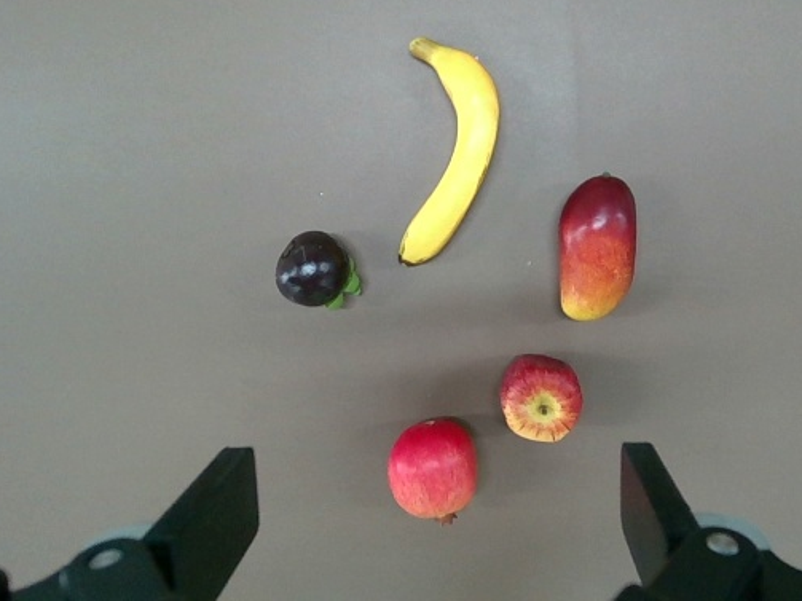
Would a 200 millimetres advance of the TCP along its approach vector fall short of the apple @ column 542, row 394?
yes
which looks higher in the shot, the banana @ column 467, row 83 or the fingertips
The banana @ column 467, row 83 is higher in the shot.
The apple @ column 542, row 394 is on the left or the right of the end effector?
I'd say right.
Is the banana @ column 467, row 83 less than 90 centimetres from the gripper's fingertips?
yes
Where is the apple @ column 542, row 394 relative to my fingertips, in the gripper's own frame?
Shift 59 millimetres right, 101 millimetres down and 322 millimetres forward.
